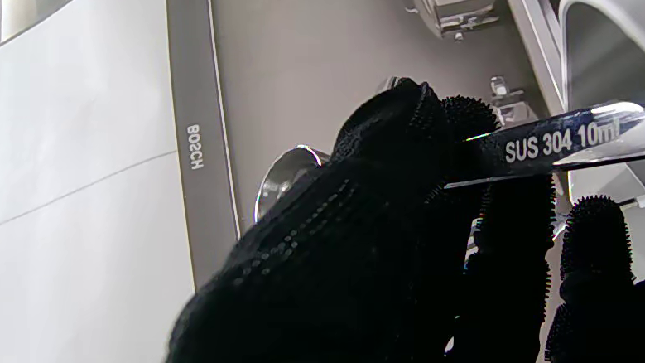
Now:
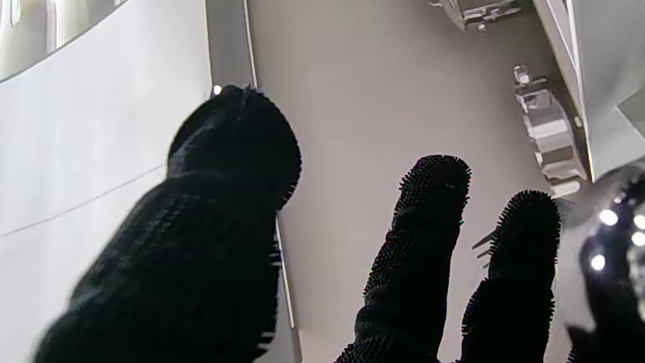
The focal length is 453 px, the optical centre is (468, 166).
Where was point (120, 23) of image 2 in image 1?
[73, 18]
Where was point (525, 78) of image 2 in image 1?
[502, 89]
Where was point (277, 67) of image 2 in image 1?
[242, 70]
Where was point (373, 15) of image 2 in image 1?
[346, 19]
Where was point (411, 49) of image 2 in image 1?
[386, 56]
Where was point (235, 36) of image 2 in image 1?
[198, 37]
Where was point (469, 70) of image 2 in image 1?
[445, 80]
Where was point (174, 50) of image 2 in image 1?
[131, 49]
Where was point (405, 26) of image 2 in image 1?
[379, 32]
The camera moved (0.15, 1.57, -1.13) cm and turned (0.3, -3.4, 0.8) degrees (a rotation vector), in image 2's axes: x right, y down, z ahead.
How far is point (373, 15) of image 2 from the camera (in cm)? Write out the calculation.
Match in image 1: (346, 19)
Lens distortion: small
Corrected for the turn = (346, 19) rotated by (-0.3, 3.4, -0.8) degrees = (373, 25)
Disparity in y = 25 - 15 = 10 px
Pixels from centre = 25 - 166 = -141 px
Depth = (focal length · move down - pixels from centre · move ahead) / disparity = (453 · 1.57 - (-141) · (-1.13)) / 10 = (711.21 - 159.33) / 10 = 551.88 / 10 = 55.2 cm
